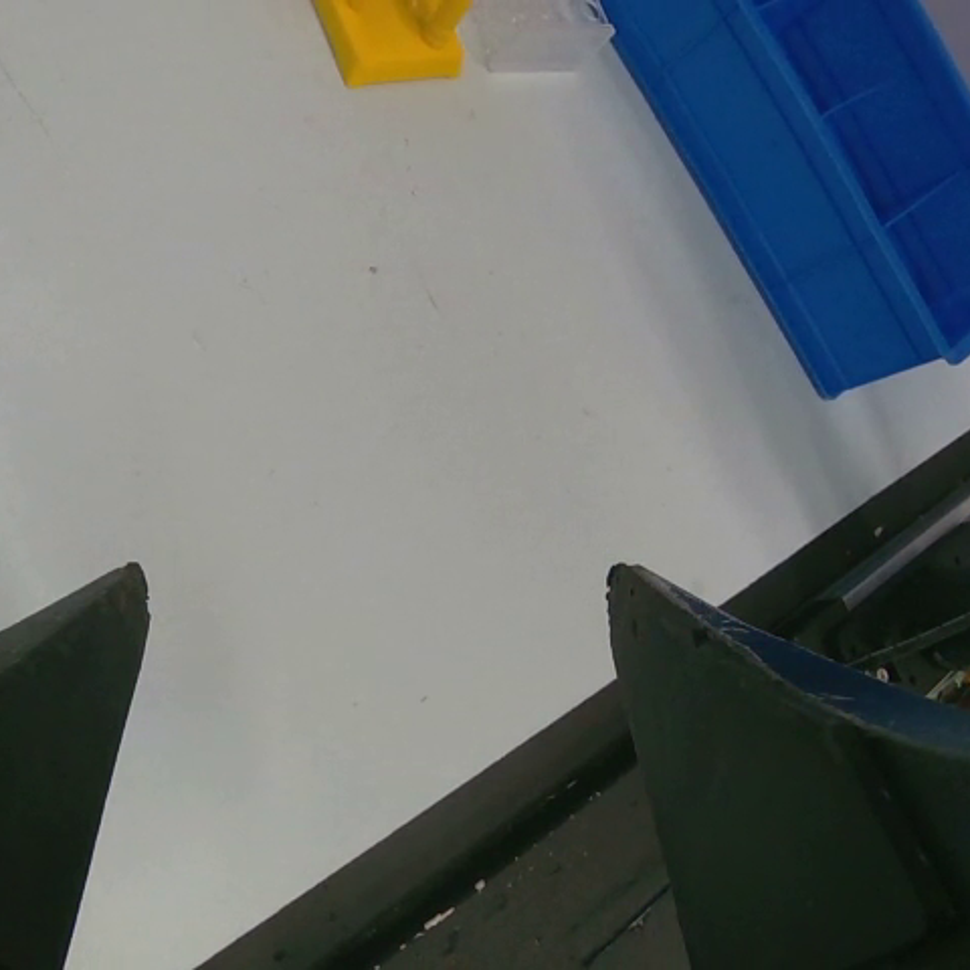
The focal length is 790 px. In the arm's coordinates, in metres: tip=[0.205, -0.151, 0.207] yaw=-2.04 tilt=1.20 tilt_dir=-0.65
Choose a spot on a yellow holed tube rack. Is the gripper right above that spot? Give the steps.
Yellow holed tube rack: pixel (386, 41)
Going straight down, the gripper lands at: (180, 655)
Error right in the image ≈ 0.087 m
Error up in the image ≈ 0.328 m
Image right, in the arm's axes = (cos(yaw), sin(yaw)) = (cos(-2.04), sin(-2.04)) = (-0.452, -0.892)
Image up, in the arm's axes = (-sin(yaw), cos(yaw)) = (0.892, -0.452)
Move = error right × image right + error up × image up = 0.087 × (-0.452, -0.892) + 0.328 × (0.892, -0.452) = (0.253, -0.226) m
New position = tip + move = (0.205, -0.151) + (0.253, -0.226) = (0.458, -0.377) m
Length of the move = √(0.253² + (-0.226)²) = 0.339 m
Lined up (within 0.02 m)? 0.339 ≥ 0.02, so no
